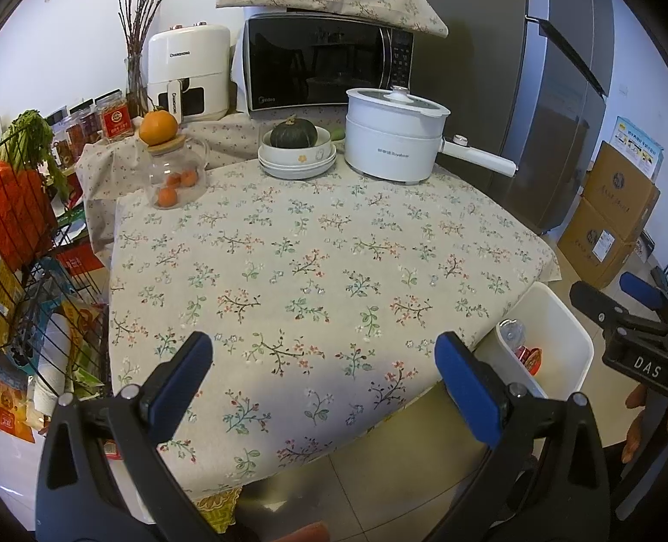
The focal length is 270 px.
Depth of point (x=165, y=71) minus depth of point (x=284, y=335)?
approximately 12.4 cm
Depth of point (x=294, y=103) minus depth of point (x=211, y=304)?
approximately 24.8 cm
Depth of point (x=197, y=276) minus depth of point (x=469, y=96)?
approximately -25.8 cm
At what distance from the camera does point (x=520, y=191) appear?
approximately 62.3 cm
